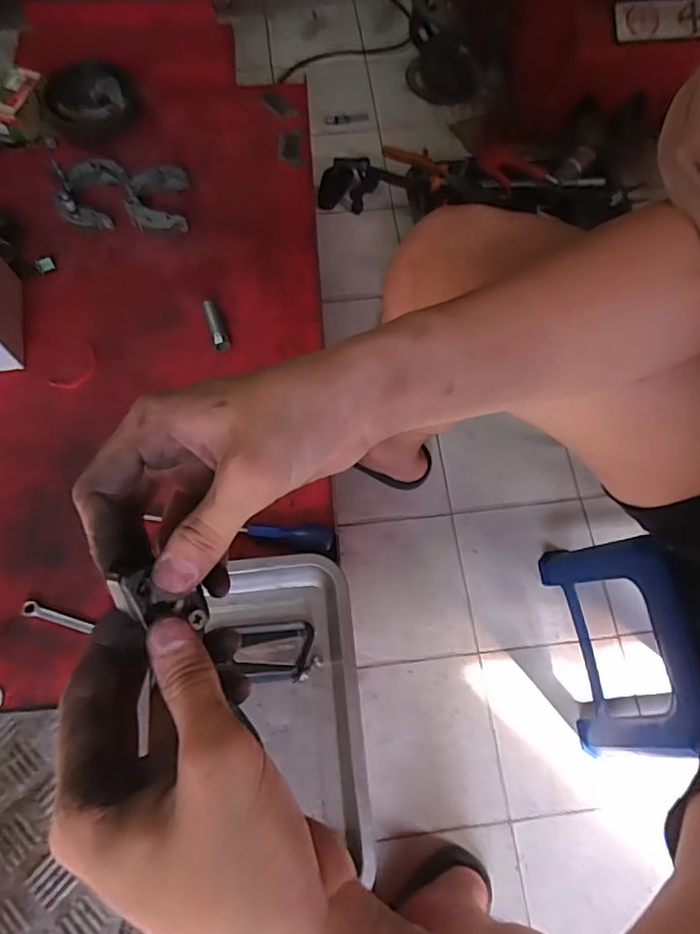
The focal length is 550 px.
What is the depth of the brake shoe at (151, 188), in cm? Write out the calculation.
Edge pixels: (157, 165), (157, 232)
True size across the view ≈ 9.5 cm
Size in the image = 232 − 165 = 67 px
Distance from the camera = focal length × true size / size in the image = 550 × 9.5 / 67 = 78.0 cm
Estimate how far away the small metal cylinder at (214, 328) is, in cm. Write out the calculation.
Edge pixels: (208, 299), (225, 351)
True size across the view ≈ 7.1 cm
Size in the image = √((225 − 208)² + (351 − 299)²) = 55 px
Distance from the camera = focal length × true size / size in the image = 550 × 7.1 / 55 = 71.0 cm
